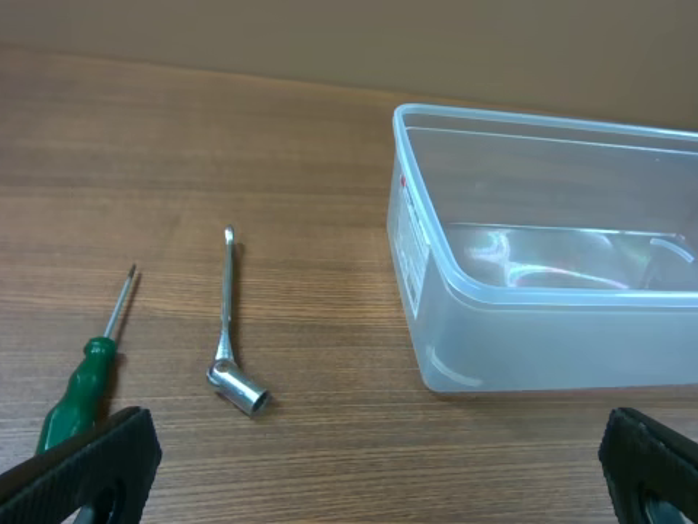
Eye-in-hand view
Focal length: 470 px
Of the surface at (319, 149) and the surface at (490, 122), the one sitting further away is the surface at (319, 149).
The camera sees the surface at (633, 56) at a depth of 0.57 metres.
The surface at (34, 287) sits 0.30 metres from the camera.
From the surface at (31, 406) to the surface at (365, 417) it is 0.17 metres.
